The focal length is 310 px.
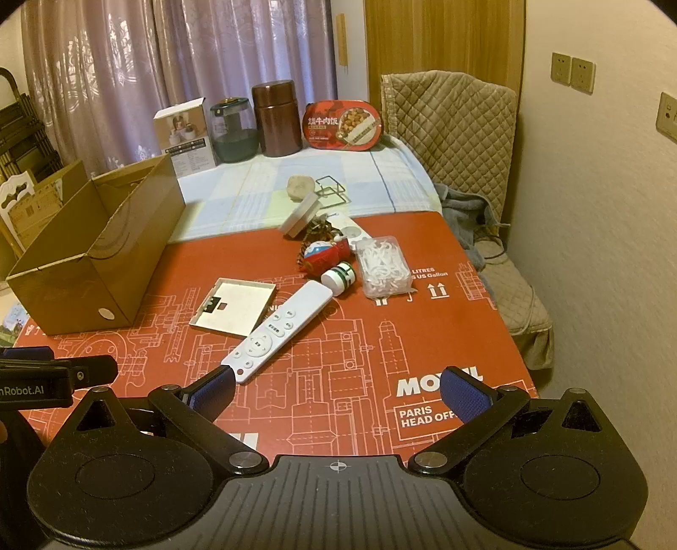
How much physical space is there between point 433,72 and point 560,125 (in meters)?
0.385

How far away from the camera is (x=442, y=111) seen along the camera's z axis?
734 millimetres

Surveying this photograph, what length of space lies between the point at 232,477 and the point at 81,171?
1582 millimetres

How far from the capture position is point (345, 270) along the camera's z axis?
0.378 meters

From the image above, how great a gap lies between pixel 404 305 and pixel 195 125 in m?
0.669

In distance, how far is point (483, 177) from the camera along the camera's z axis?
2.809ft

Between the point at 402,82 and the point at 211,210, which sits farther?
the point at 402,82

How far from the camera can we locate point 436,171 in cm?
84.5

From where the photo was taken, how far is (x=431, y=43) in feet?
2.101

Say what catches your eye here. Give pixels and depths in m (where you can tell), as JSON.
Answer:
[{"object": "flat white square plate", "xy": [235, 308], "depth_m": 0.385}, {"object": "white remote", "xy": [279, 330], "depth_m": 0.334}, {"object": "quilted chair", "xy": [460, 140], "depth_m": 0.787}, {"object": "red-blue toy", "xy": [323, 253], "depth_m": 0.384}, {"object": "small white-green bottle", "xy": [336, 277], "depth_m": 0.370}, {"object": "wire stand", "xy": [332, 186]}]

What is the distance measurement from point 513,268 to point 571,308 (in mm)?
225

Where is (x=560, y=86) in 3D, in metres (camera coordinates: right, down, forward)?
(0.608, -0.559, 0.561)

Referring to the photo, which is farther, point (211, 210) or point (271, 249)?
point (211, 210)

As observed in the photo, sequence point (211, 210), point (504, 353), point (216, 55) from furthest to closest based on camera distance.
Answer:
1. point (216, 55)
2. point (211, 210)
3. point (504, 353)

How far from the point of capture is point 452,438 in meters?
0.063

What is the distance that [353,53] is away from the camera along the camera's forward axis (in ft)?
2.682

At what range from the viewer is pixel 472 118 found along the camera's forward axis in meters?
0.745

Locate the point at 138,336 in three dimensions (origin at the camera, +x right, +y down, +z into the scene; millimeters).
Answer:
(-263, 59, 360)
